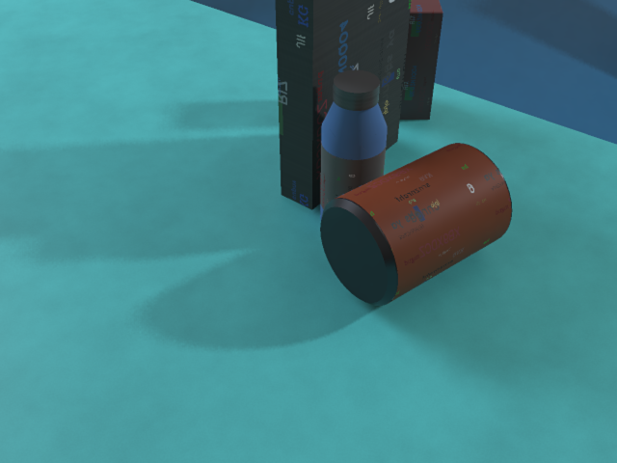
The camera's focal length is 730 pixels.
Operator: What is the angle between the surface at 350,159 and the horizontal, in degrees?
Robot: 89
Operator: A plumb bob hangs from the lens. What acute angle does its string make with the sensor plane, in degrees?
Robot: 41
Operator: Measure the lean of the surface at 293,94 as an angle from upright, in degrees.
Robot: 0
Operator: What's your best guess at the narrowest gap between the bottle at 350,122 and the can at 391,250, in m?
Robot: 0.004
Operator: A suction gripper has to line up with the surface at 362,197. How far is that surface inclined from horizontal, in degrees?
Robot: 12
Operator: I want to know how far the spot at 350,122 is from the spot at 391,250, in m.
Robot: 0.095
